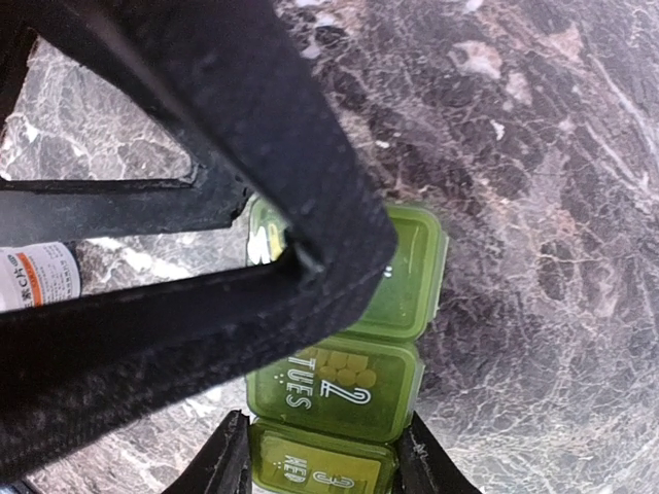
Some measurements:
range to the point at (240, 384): 4.4 inches
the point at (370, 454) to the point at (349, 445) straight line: 0.2 inches
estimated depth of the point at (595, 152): 3.4 inches
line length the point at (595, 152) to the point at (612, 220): 0.9 inches
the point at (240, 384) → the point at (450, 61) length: 4.8 inches
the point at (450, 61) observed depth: 3.5 inches
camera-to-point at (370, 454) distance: 3.0 inches
